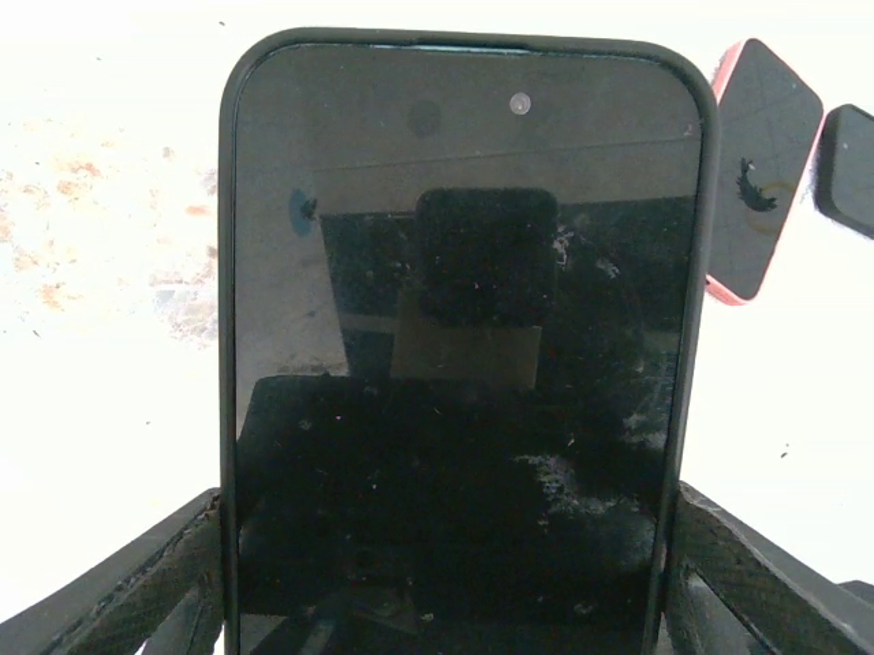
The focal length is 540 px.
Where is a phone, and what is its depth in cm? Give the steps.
Pixel: (464, 355)
Edges: (220, 342), (695, 342)
Size in pixels = 695 - 220 = 475 px
True size ≈ 7.5 cm
Depth = focal length × true size / size in pixels = 540 × 7.5 / 475 = 8.5 cm
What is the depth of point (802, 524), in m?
0.300
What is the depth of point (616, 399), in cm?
8.4
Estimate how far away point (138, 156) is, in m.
0.198
